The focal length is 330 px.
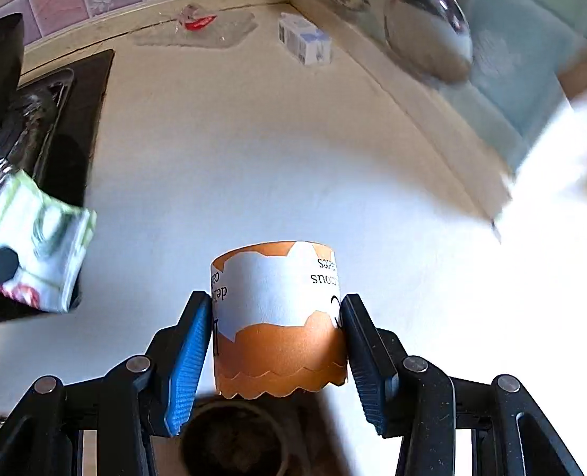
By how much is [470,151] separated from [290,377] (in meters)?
0.257

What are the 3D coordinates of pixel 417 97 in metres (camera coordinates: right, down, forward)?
(0.127, -0.139, 0.291)

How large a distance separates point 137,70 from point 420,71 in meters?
0.321

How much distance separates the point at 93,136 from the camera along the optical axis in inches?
10.03

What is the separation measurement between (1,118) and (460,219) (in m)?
0.456

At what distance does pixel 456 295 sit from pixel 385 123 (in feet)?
0.571

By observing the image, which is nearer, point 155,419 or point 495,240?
point 155,419

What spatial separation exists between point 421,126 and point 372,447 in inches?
10.84

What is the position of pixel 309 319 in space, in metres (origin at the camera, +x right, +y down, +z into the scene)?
(0.005, 0.024, 0.095)

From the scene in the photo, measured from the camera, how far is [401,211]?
0.230 meters

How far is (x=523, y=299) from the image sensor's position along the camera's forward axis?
194 millimetres

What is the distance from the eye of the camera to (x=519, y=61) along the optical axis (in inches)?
7.12

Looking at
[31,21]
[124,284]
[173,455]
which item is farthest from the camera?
[31,21]

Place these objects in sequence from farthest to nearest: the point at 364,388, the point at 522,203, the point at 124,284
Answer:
the point at 522,203
the point at 124,284
the point at 364,388

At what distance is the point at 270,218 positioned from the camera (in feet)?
0.713

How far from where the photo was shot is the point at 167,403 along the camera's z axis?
0.212ft

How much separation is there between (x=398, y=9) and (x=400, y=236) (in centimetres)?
20.8

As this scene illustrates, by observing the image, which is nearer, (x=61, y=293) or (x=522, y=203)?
(x=61, y=293)

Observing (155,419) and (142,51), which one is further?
(142,51)

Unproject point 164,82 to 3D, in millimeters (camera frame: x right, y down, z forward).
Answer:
(-140, -170, 310)

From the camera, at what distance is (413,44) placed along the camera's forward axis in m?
0.250

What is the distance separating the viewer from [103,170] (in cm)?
23.1

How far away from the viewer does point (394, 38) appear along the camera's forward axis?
0.268 metres
